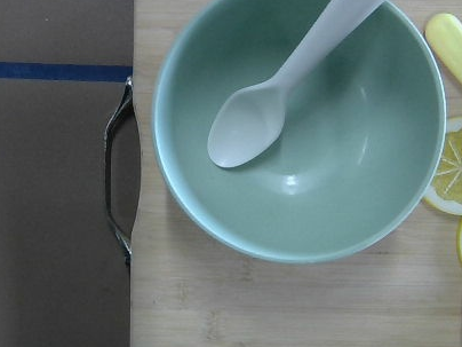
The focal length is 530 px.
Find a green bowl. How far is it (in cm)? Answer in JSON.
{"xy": [348, 170], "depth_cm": 28.7}
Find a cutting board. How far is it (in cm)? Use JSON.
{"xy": [385, 307], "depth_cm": 32.3}
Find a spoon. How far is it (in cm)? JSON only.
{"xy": [248, 121], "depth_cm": 28.4}
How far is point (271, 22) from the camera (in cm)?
27.3
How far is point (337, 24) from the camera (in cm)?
24.4
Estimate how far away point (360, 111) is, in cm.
28.5
